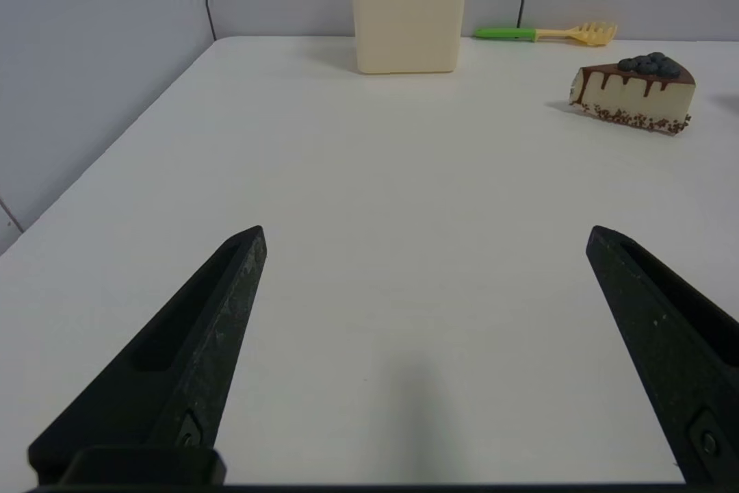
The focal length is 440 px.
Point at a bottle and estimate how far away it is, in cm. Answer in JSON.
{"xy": [406, 28], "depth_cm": 44.2}
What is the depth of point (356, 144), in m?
0.363
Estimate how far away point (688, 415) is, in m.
0.082
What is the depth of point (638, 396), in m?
0.196
